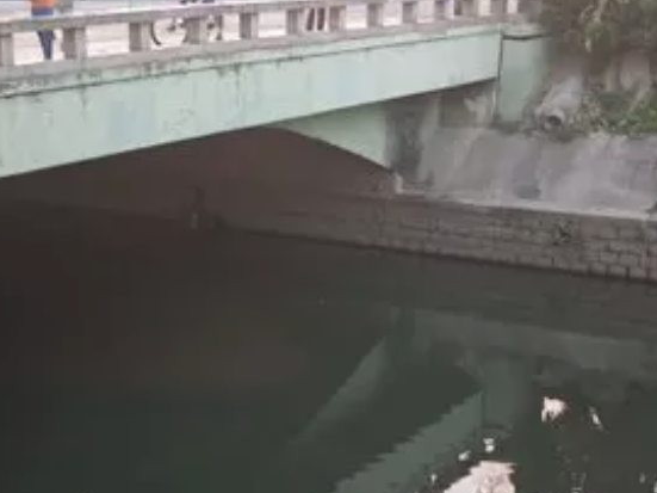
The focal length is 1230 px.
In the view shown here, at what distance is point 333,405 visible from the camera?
663 inches

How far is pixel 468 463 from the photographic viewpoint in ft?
48.9

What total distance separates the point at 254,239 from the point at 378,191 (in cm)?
277

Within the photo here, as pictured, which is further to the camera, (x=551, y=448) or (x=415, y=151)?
(x=415, y=151)

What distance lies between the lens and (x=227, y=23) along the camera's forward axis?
23.4m

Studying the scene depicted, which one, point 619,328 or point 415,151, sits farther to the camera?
point 415,151

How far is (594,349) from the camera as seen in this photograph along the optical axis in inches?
749

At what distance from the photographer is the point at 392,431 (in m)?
16.0

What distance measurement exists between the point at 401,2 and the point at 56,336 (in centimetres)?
769

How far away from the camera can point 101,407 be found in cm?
1583

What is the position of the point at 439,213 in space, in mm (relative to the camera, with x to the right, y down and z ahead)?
(1974, -596, 22458)

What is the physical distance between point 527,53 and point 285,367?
30.1ft

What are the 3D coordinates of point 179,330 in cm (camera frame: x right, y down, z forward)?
(-233, 130, 1910)

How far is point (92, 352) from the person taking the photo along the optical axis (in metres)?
18.0

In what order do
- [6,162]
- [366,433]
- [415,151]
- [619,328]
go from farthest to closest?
[415,151] → [619,328] → [366,433] → [6,162]

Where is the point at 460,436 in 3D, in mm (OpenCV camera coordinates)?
(1677, 2424, 15920)

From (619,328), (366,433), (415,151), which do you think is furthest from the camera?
(415,151)

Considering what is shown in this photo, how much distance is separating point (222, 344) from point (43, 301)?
3.89 metres

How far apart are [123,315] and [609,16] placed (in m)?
10.3

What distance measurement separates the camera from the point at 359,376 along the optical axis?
1804cm

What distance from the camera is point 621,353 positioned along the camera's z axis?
1881cm

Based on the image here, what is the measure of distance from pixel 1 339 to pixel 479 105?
10.4m
